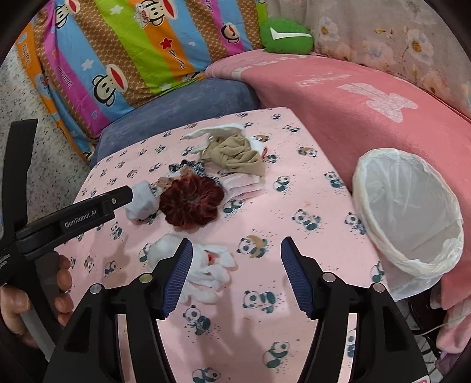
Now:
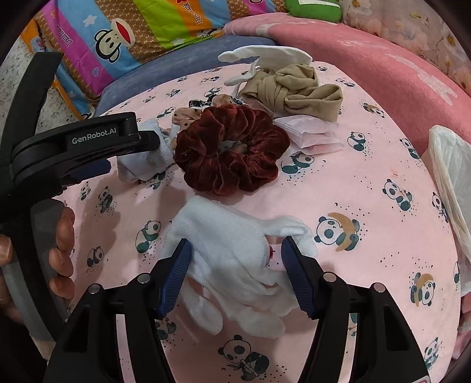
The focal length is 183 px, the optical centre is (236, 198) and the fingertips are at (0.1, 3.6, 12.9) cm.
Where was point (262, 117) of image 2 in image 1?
[206, 182]
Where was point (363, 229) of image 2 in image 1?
[269, 245]
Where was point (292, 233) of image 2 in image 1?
[218, 251]
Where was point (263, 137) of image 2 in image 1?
[207, 194]
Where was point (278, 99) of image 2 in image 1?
[222, 163]
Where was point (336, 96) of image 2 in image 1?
[254, 159]
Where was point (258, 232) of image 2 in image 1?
[202, 247]
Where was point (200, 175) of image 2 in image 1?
[173, 218]
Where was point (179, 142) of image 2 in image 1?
[160, 200]
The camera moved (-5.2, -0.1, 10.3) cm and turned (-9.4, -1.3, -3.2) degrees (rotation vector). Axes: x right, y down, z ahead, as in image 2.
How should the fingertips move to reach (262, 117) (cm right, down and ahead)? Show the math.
Same point in image 1: (206, 182)
Lens distortion: small
Without the rotation = (206, 182) rotated by (9.4, 1.3, 3.2) degrees = (211, 150)
Disparity in x = 211 - 262 = -51 px
Pixels from centre = 211 - 236 = -25 px
Depth = (focal length * move right - pixels from centre * move ahead) / disparity = (183 * (-5.2) - (-25) * 10.3) / (-51) = (-951.6 - (-257.5)) / (-51) = -694.1 / (-51) = 13.6 cm
Right of the camera ≈ 2.1 cm
Down from the camera ≈ -6.5 cm
From the fingertips = (right, down, depth) - fingertips = (2.1, -6.5, 13.6) - (0.1, 3.6, 12.9) = (2.0, -10.1, 0.7) cm
Between the fingers? no
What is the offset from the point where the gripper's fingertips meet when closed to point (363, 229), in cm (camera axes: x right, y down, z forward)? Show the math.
Same point in image 1: (269, 245)
Lens distortion: too large to triangulate
Depth ≈ 11.1 cm
Right of the camera ≈ 9.4 cm
Down from the camera ≈ 2.3 cm
From the fingertips = (right, down, depth) - fingertips = (9.4, 2.3, 11.1) - (0.1, 3.6, 12.9) = (9.3, -1.3, -1.8) cm
Between the fingers? no
